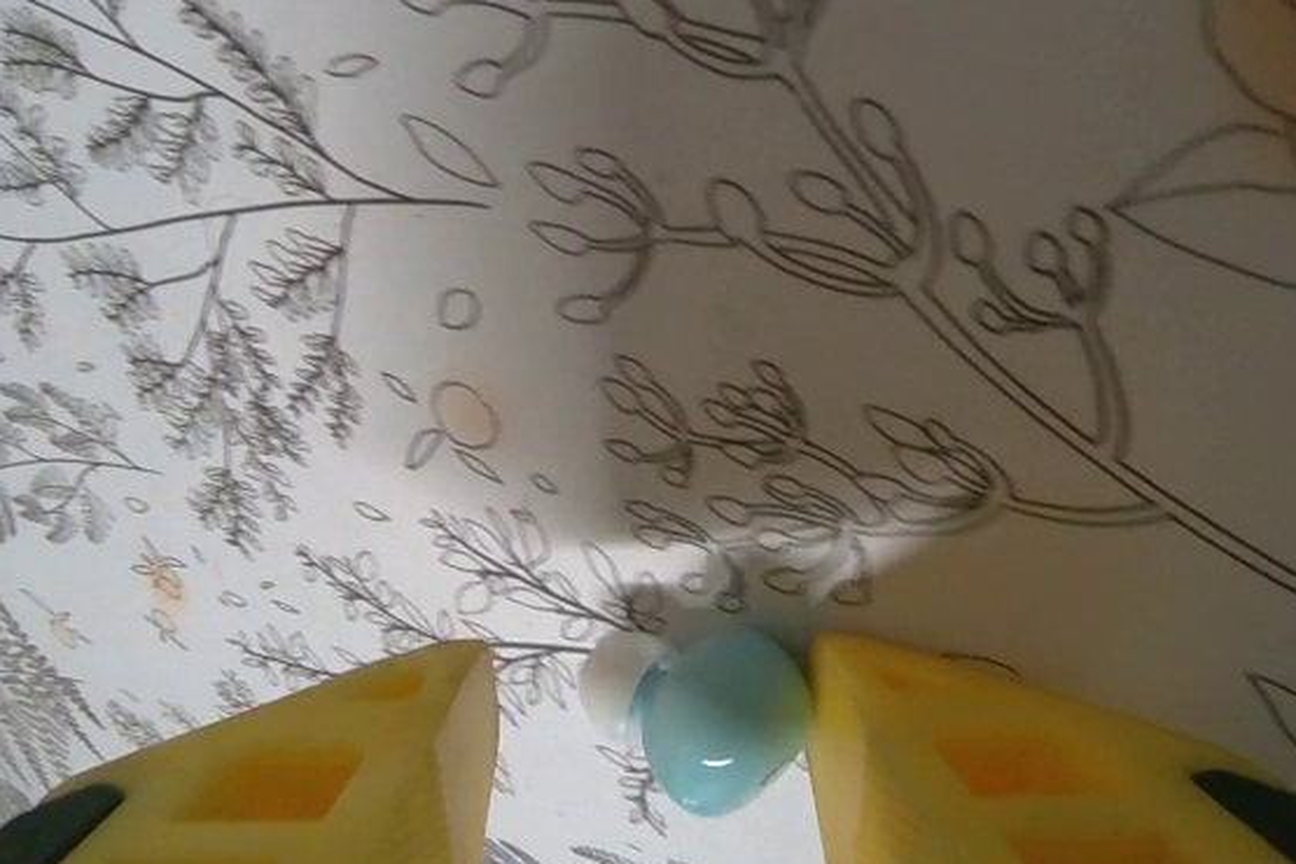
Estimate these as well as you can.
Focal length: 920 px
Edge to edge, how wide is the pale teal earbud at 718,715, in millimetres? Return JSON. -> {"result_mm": 22}
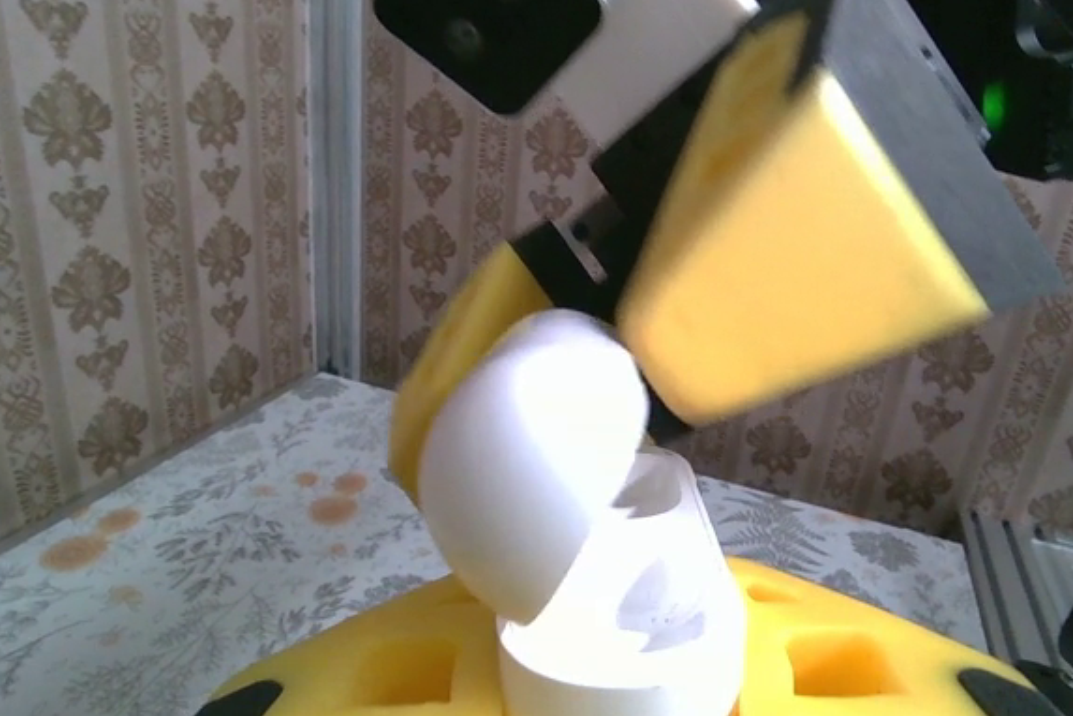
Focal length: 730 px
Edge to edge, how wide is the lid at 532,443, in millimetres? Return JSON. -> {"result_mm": 17}
